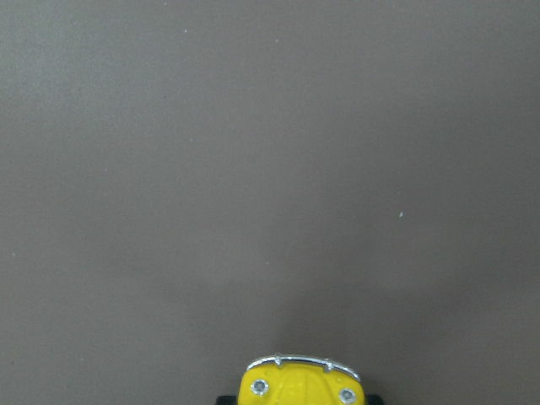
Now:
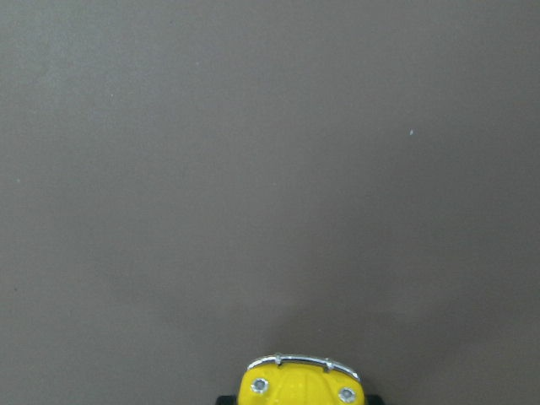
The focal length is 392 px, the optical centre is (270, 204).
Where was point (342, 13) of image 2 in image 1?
[353, 90]
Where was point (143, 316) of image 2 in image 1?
[158, 390]
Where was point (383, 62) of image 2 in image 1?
[393, 141]
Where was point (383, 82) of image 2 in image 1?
[393, 161]
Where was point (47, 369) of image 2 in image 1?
out of view
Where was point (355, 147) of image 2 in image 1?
[366, 225]
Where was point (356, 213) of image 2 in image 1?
[366, 291]
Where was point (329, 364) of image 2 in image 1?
moved
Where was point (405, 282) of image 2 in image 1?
[413, 359]
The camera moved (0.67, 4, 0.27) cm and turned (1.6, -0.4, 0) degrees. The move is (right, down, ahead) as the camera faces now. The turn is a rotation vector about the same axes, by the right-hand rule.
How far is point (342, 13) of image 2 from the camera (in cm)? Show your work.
In image 1: (353, 90)
Lens distortion: small
Corrected for the turn = (353, 90) rotated by (-1.6, 0.4, 0) degrees = (355, 102)
Parallax in y = 102 - 13 = 89 px
Pixels from centre = 102 - 204 = -102 px
Depth = (focal length * move down - pixels from centre * move ahead) / parallax = (392 * 4 - (-102) * 0.27) / 89 = (1568 - (-27.54)) / 89 = 1595.54 / 89 = 17.9 cm
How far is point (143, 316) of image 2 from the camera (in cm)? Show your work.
In image 1: (158, 390)
Lens distortion: small
Corrected for the turn = (158, 390) rotated by (-1.6, 0.4, 0) degrees = (159, 403)
Parallax in y = 403 - 316 = 87 px
Pixels from centre = 403 - 204 = 199 px
Depth = (focal length * move down - pixels from centre * move ahead) / parallax = (392 * 4 - 199 * 0.27) / 87 = (1568 - 53.73) / 87 = 1514.27 / 87 = 17.4 cm
